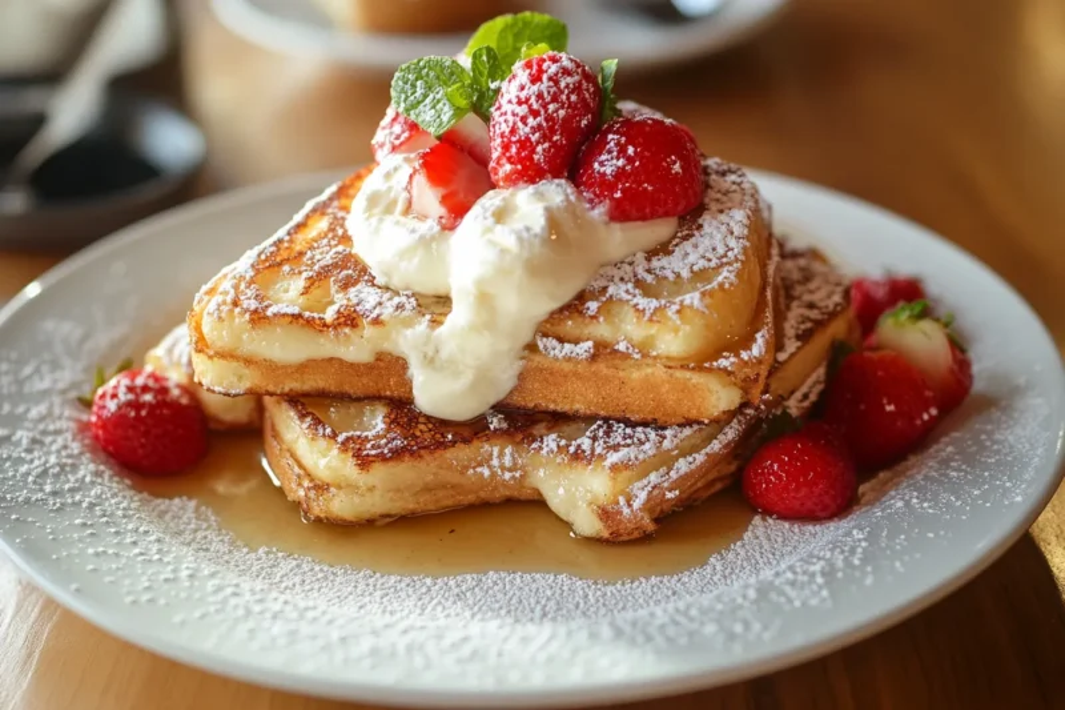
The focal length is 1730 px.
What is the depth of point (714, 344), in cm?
36.2
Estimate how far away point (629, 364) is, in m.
0.36
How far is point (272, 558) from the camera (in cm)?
35.8
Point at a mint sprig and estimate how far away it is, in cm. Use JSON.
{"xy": [485, 71], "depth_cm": 38.1}
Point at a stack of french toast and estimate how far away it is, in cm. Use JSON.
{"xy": [574, 357], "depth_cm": 36.5}
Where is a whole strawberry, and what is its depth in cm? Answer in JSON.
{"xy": [542, 119], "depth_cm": 36.0}
